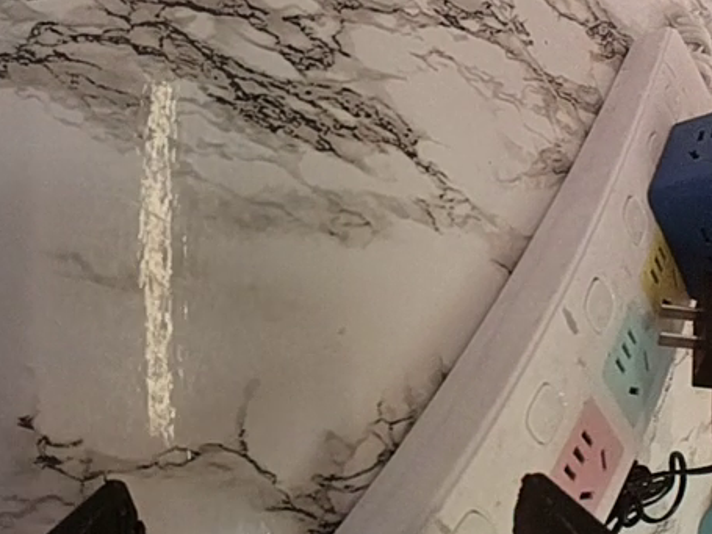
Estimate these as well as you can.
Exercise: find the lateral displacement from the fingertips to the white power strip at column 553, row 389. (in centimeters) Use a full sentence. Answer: The off-center distance of the white power strip at column 553, row 389 from the gripper centerline is 6.5 centimeters right.
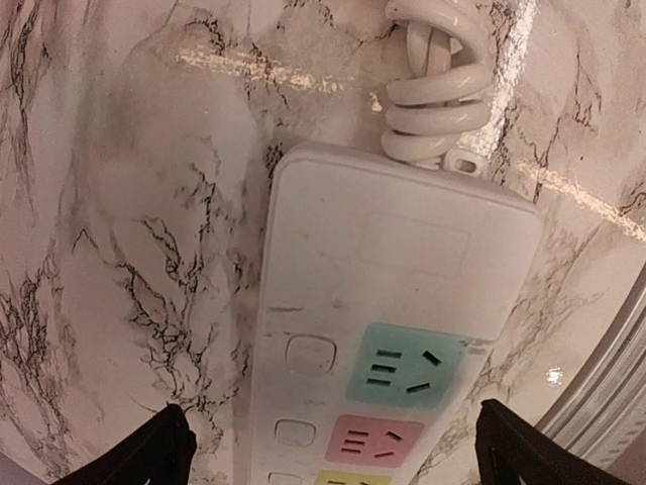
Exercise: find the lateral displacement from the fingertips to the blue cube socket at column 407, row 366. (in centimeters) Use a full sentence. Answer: The off-center distance of the blue cube socket at column 407, row 366 from the gripper centerline is 2.4 centimeters right.
